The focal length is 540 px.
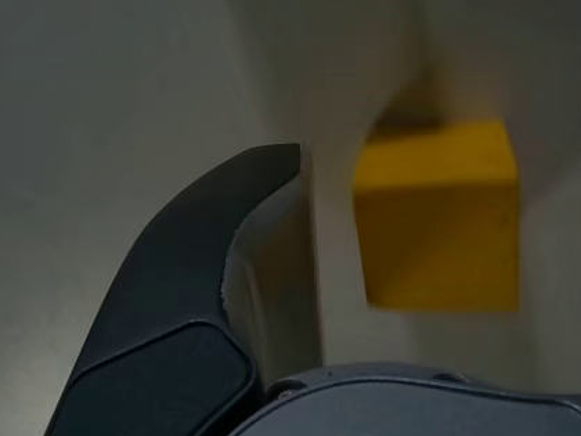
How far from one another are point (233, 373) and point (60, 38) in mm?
152

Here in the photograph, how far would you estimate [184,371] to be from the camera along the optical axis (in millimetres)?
68

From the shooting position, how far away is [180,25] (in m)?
0.166

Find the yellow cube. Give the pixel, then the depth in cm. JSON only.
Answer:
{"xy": [439, 216], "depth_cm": 13.0}

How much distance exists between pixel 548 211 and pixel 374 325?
0.077 metres

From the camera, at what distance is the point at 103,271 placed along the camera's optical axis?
227mm

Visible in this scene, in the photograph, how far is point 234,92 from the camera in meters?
0.173

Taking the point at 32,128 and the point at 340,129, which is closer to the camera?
the point at 340,129

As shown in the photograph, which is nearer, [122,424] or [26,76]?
[122,424]

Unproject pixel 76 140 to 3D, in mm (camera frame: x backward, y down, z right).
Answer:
(-196, -28, -77)

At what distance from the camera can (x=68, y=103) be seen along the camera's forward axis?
0.190 meters

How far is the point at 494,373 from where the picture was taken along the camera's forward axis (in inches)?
8.14

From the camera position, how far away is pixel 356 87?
0.163m

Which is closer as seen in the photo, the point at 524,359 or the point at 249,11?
the point at 249,11

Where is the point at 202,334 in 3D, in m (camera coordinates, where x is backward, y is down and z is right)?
(-0.072, 0.015, -0.012)

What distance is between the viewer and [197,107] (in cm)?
17.9

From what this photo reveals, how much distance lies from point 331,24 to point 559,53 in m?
0.064
